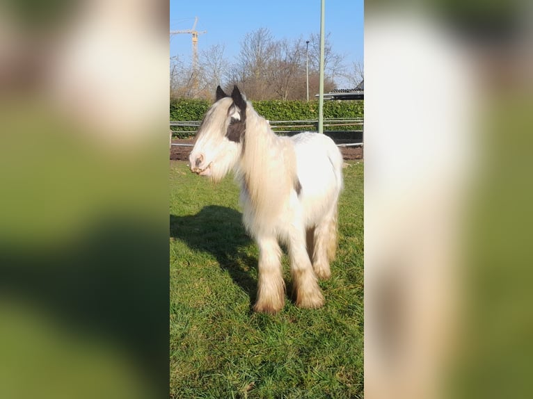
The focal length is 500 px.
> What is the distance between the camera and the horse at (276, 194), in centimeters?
337.1
